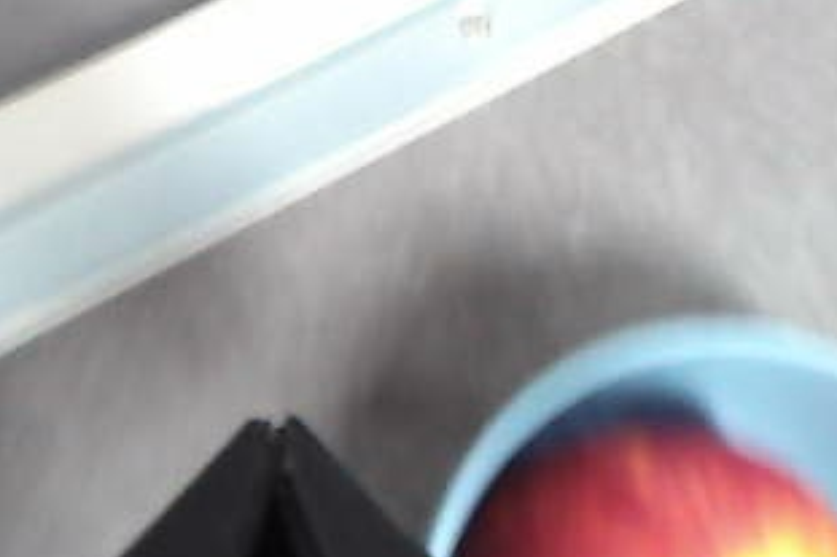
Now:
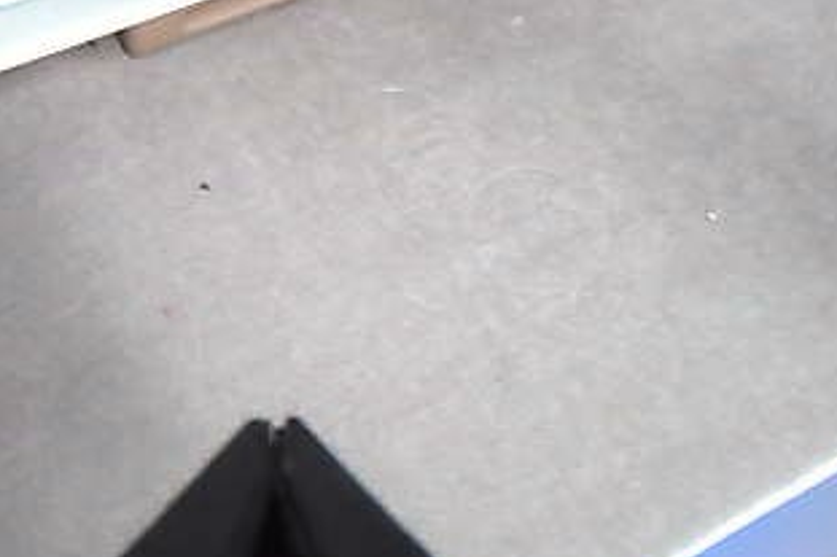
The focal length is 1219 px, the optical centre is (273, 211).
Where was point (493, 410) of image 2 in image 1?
out of view
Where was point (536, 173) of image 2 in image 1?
hidden
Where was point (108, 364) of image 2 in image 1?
out of view
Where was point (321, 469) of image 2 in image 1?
on the gripper
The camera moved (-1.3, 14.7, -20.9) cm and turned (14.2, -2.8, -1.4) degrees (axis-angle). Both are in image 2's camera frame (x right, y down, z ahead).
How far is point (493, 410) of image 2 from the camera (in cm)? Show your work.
In image 1: out of view, so can't triangulate
Estimated depth ≈ 40.4 cm
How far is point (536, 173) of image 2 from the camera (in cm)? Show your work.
In image 1: hidden, so can't triangulate
Estimated depth ≈ 44.7 cm
